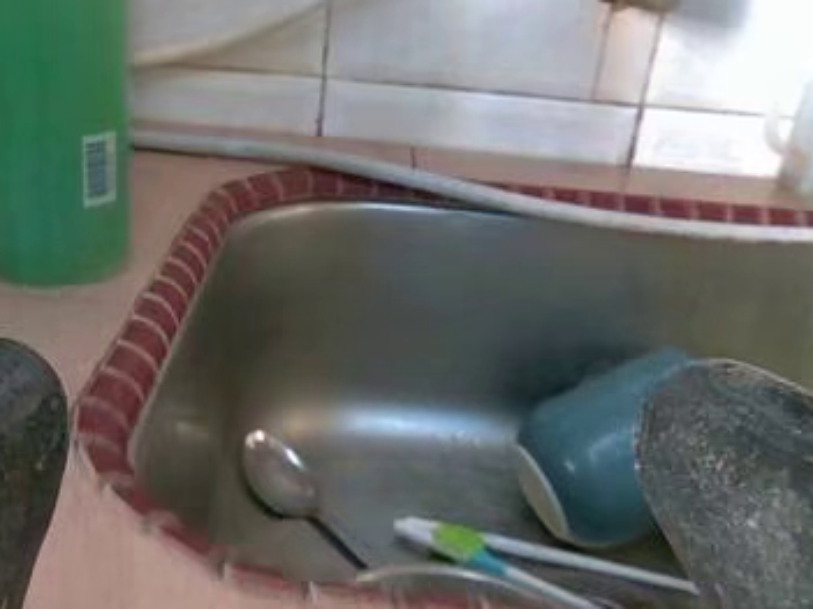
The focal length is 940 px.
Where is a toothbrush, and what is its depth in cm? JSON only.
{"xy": [517, 549], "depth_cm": 46.9}
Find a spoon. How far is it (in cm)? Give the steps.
Location: (288, 473)
Edges: (244, 444), (365, 566)
Apparent size = √((365 − 244)² + (566 − 444)²) = 172 px
Physical size ≈ 8.9 cm
Depth = focal length × physical size ÷ apparent size = 940 × 8.9 ÷ 172 = 48.6 cm
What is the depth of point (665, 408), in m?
0.099
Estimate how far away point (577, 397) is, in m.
0.476
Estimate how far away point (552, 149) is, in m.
0.572
